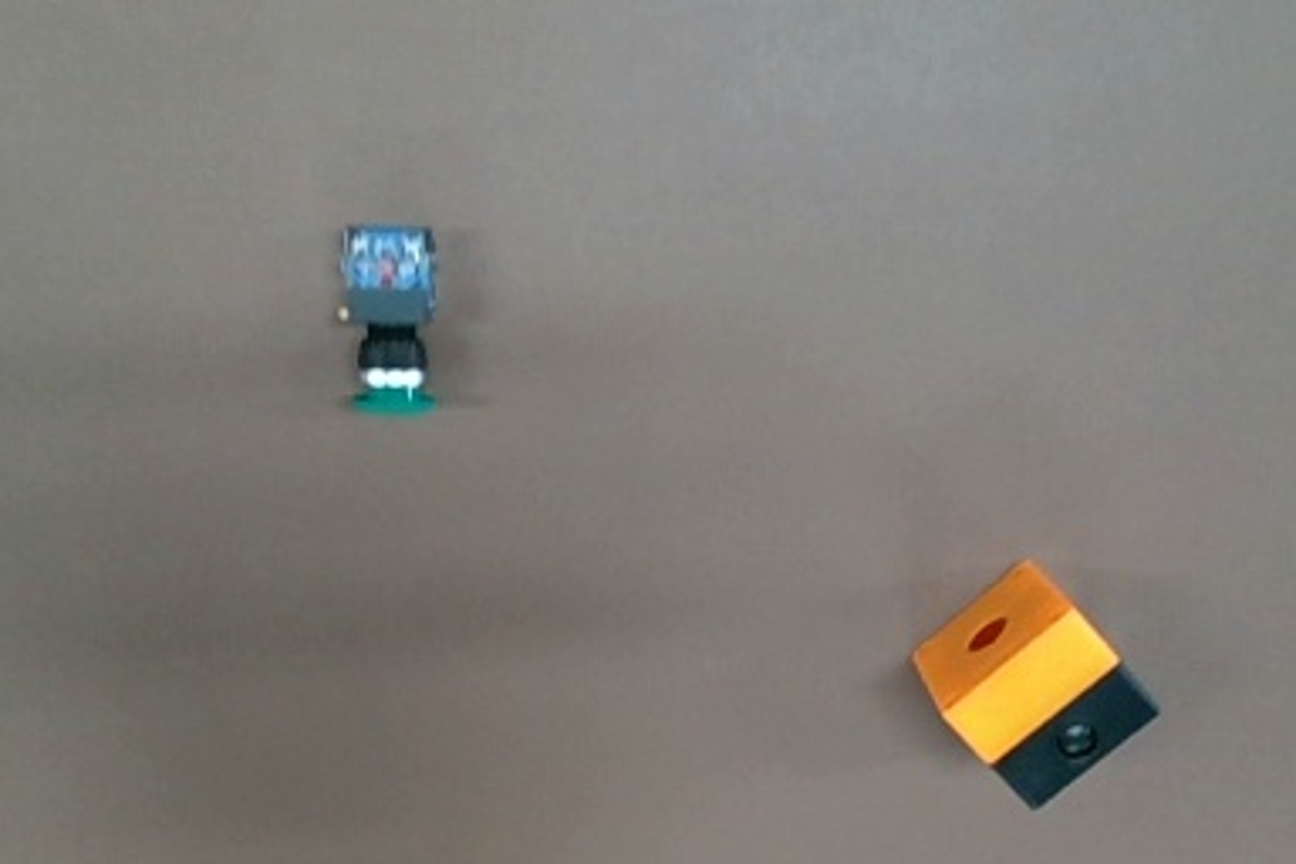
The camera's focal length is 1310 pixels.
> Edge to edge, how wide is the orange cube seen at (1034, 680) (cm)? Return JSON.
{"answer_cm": 7.3}
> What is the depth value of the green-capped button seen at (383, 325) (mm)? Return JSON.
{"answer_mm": 556}
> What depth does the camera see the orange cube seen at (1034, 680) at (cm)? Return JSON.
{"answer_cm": 55.3}
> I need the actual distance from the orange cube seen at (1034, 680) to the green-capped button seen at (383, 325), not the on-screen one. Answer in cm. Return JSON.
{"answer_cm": 31.5}
